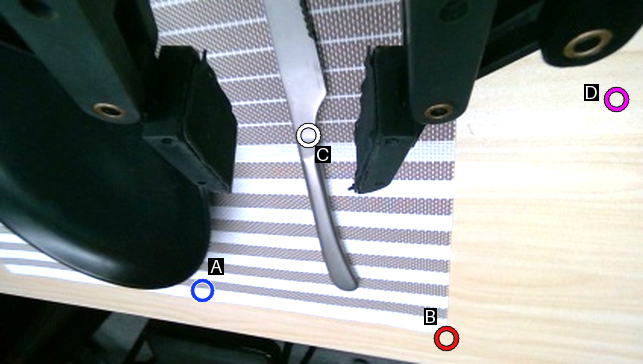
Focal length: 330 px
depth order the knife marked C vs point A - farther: Point A
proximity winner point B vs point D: Point D
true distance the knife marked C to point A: 7.4 in
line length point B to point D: 7.2 in
